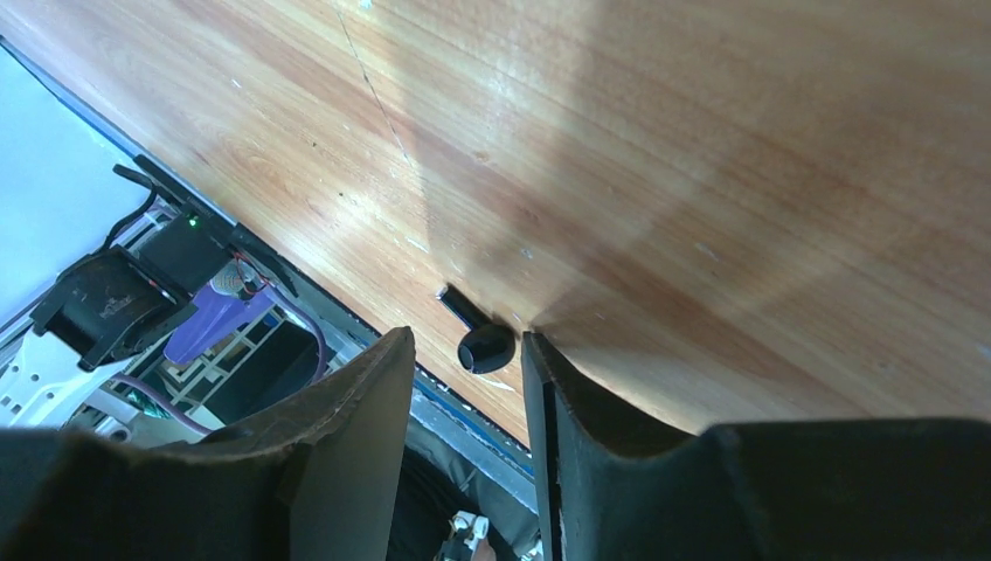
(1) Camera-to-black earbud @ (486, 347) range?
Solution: about 158 millimeters
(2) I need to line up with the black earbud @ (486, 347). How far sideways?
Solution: right 5 millimeters
